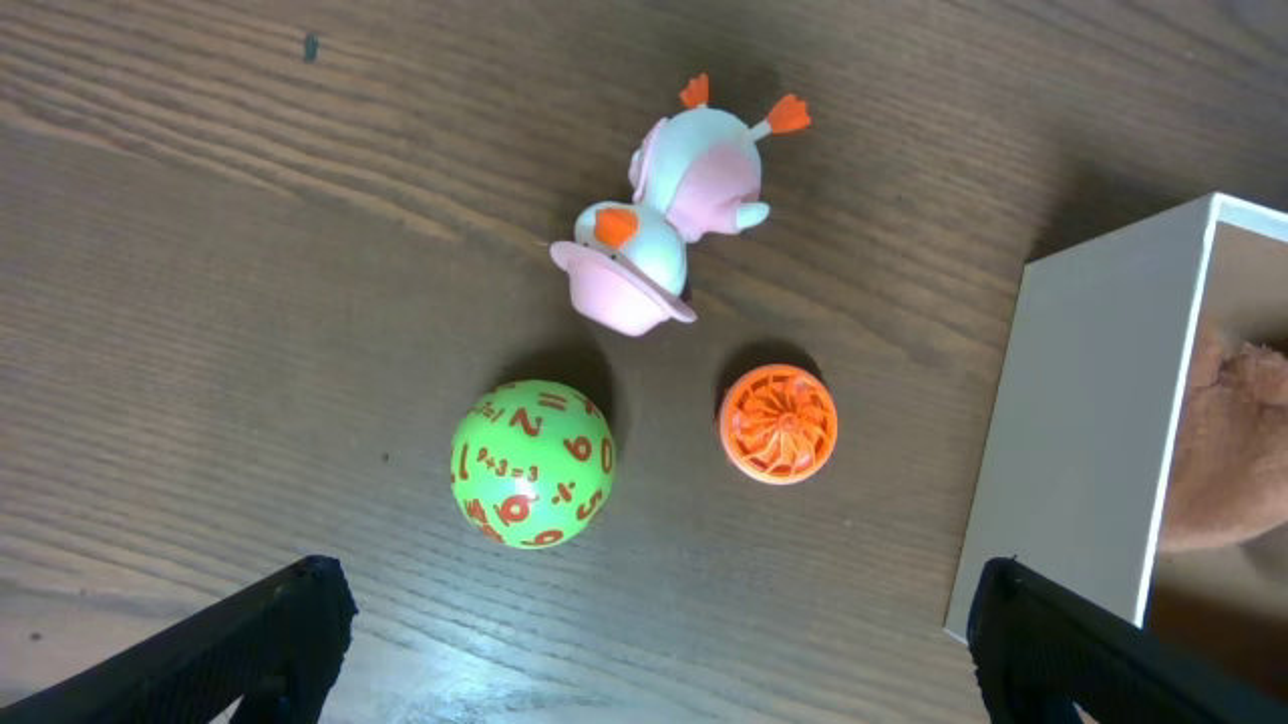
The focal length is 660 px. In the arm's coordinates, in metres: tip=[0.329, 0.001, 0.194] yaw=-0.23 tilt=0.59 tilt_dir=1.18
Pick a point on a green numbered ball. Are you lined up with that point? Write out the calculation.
Green numbered ball: pixel (534, 451)
Where the gripper would land: (601, 503)
Offset right in the image ≈ -0.025 m
Offset up in the image ≈ 0.019 m
Image right, in the arm's axes = (cos(yaw), sin(yaw)) = (cos(-0.23), sin(-0.23)) = (0.974, -0.228)
Image up, in the arm's axes = (-sin(yaw), cos(yaw)) = (0.228, 0.974)
Move = offset right × image right + offset up × image up = -0.025 × (0.974, -0.228) + 0.019 × (0.228, 0.974) = (-0.020, 0.024) m
Goal = tip + move = (0.329, 0.001) + (-0.020, 0.024) = (0.309, 0.025) m
Distance to move = √((-0.020)² + 0.024²) = 0.031 m
Lined up (within 0.02 m)? 0.031 ≥ 0.02, so no
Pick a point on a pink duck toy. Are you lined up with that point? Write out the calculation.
Pink duck toy: pixel (695, 161)
Where the gripper would land: (601, 503)
Offset right in the image ≈ 0.035 m
Offset up in the image ≈ 0.137 m
Image right, in the arm's axes = (cos(yaw), sin(yaw)) = (cos(-0.23), sin(-0.23)) = (0.974, -0.228)
Image up, in the arm's axes = (-sin(yaw), cos(yaw)) = (0.228, 0.974)
Move = offset right × image right + offset up × image up = 0.035 × (0.974, -0.228) + 0.137 × (0.228, 0.974) = (0.065, 0.125) m
Goal = tip + move = (0.329, 0.001) + (0.065, 0.125) = (0.394, 0.126) m
Distance to move = √(0.065² + 0.125²) = 0.141 m
Lined up (within 0.02 m)? 0.141 ≥ 0.02, so no
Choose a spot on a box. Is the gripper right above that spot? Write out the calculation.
Box: pixel (1071, 491)
Where the gripper would land: (601, 503)
Offset right in the image ≈ 0.179 m
Offset up in the image ≈ 0.006 m
Image right, in the arm's axes = (cos(yaw), sin(yaw)) = (cos(-0.23), sin(-0.23)) = (0.974, -0.228)
Image up, in the arm's axes = (-sin(yaw), cos(yaw)) = (0.228, 0.974)
Move = offset right × image right + offset up × image up = 0.179 × (0.974, -0.228) + 0.006 × (0.228, 0.974) = (0.176, -0.035) m
Goal = tip + move = (0.329, 0.001) + (0.176, -0.035) = (0.505, -0.034) m
Distance to move = √(0.176² + (-0.035)²) = 0.179 m
Lined up (within 0.02 m)? 0.179 ≥ 0.02, so no
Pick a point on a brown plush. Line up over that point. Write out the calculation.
Brown plush: pixel (1228, 489)
Where the gripper would land: (601, 503)
Offset right in the image ≈ 0.249 m
Offset up in the image ≈ 0.007 m
Image right, in the arm's axes = (cos(yaw), sin(yaw)) = (cos(-0.23), sin(-0.23)) = (0.974, -0.228)
Image up, in the arm's axes = (-sin(yaw), cos(yaw)) = (0.228, 0.974)
Move = offset right × image right + offset up × image up = 0.249 × (0.974, -0.228) + 0.007 × (0.228, 0.974) = (0.244, -0.050) m
Goal = tip + move = (0.329, 0.001) + (0.244, -0.050) = (0.573, -0.049) m
Distance to move = √(0.244² + (-0.050)²) = 0.249 m
Already lined up (within 0.02 m)? 0.249 ≥ 0.02, so no
